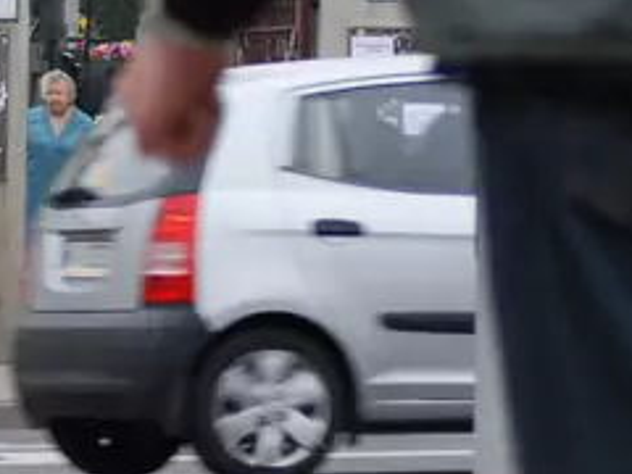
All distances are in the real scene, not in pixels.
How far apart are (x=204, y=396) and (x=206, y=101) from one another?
29.0 ft

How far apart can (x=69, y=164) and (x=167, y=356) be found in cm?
104

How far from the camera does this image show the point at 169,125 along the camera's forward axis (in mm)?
2608

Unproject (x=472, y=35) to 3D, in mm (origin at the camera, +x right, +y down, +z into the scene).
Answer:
(113, -145, 2419)

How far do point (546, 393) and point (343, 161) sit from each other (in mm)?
9328

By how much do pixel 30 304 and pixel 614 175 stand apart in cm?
955

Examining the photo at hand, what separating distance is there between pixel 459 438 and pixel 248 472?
2186 mm

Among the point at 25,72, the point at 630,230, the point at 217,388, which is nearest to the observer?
the point at 630,230

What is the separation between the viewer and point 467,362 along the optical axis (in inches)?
463

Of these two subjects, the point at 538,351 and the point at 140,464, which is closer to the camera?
the point at 538,351

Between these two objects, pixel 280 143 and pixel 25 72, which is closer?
pixel 280 143

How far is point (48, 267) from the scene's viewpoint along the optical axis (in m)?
11.8

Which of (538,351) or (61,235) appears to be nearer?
(538,351)

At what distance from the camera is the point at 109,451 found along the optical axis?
40.2ft

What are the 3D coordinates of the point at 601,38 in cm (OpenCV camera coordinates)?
(20, -14, 237)

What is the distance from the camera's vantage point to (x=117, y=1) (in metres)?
74.5

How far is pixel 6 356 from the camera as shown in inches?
714

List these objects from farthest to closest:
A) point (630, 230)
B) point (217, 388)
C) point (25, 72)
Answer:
point (25, 72) → point (217, 388) → point (630, 230)

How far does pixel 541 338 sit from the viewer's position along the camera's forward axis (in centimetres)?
243

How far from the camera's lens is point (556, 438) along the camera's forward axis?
2.44 m

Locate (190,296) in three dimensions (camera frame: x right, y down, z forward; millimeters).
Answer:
(-427, 203, 11405)

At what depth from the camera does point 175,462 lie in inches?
512

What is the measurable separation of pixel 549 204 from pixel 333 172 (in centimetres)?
934
